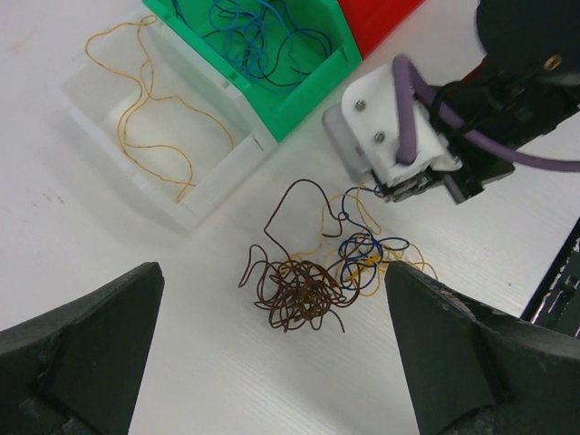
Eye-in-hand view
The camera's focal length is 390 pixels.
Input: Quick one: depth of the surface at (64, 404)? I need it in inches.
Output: 3.1
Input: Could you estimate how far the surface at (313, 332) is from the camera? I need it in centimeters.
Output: 37.4
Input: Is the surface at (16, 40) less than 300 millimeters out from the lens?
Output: no
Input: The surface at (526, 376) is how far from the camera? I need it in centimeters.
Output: 6.7
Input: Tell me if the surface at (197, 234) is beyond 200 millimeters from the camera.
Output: yes
